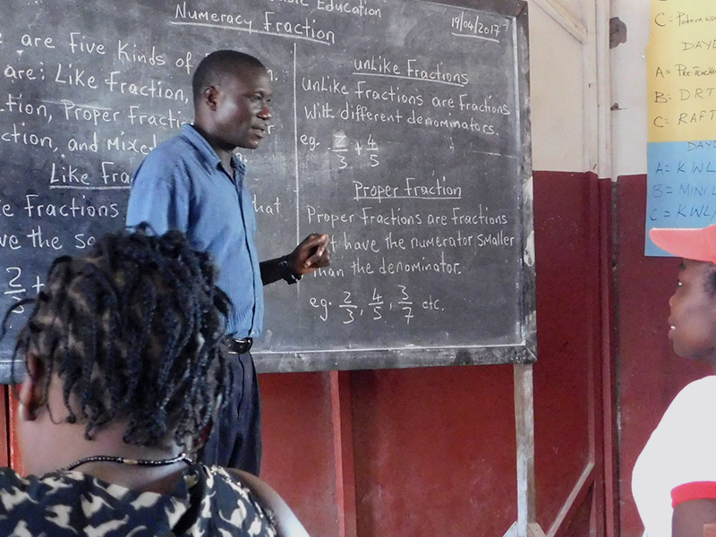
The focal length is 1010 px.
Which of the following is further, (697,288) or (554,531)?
(554,531)

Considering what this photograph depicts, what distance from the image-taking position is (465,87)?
10.3 ft

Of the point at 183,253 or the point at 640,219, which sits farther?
the point at 640,219

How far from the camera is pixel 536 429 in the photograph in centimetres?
374

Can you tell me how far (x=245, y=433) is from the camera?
2.40m

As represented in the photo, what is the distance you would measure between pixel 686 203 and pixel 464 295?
3.21ft

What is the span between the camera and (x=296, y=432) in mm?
3265

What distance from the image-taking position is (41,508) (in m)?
0.93

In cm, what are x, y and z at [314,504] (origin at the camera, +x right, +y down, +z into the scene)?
(-14, 78, 334)

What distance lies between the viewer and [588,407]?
3865 mm

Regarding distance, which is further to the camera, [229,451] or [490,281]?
[490,281]

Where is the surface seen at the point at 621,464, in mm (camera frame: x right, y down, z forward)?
(960, 718, 3842)

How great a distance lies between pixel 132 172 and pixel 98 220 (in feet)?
0.50

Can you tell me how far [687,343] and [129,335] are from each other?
1139mm

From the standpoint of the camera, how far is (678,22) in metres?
3.65

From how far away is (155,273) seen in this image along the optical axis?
3.55 feet

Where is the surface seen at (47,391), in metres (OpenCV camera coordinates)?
(-0.32, 0.13, 1.03)

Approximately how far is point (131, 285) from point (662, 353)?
2.97 m

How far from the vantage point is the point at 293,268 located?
2544 millimetres

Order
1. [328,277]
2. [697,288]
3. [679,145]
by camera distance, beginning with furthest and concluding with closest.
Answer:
[679,145], [328,277], [697,288]

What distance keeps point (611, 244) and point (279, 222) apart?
1.56 meters

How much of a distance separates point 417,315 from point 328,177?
0.49 m

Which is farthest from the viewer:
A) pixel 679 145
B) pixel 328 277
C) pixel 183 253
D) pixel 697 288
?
pixel 679 145
